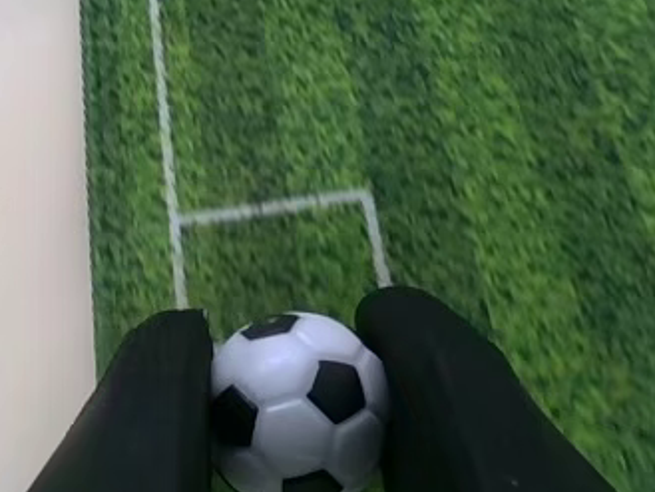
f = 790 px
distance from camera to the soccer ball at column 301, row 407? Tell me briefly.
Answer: 3.2in.
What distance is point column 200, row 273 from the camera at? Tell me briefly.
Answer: Around 4.7in.
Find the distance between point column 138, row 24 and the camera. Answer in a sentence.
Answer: The camera is 5.4in from point column 138, row 24.
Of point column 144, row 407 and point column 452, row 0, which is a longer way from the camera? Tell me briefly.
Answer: Point column 452, row 0.
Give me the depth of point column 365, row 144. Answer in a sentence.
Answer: Point column 365, row 144 sits about 5.0in away.
